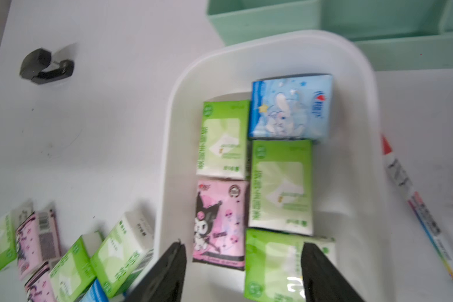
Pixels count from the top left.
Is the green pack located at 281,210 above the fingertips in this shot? Yep
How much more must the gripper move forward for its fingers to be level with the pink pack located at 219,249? 0.053 metres
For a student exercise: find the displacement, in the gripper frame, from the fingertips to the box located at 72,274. 0.197 metres to the left, then 0.146 metres down, then 0.077 metres forward
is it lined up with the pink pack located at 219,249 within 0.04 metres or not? Nope
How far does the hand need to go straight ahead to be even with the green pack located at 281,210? 0.057 metres
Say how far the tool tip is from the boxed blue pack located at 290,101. 0.122 metres
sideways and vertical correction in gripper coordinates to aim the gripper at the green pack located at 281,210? 0.035 metres to the right, then 0.029 metres down
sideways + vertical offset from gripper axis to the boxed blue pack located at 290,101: 0.045 metres to the right, then 0.041 metres up
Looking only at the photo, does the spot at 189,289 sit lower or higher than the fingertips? Lower
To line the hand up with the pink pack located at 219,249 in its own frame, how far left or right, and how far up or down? 0.017 metres to the left, then 0.068 metres down
